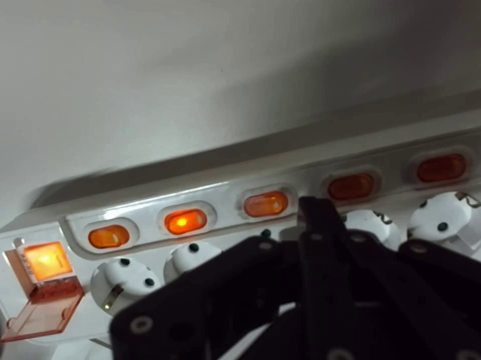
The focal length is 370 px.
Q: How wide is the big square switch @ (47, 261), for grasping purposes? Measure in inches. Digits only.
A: 1.0
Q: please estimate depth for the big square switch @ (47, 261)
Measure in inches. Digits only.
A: 7.8
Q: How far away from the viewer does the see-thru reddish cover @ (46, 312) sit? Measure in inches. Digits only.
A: 7.5
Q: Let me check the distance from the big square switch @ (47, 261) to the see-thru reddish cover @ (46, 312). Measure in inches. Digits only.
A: 1.0
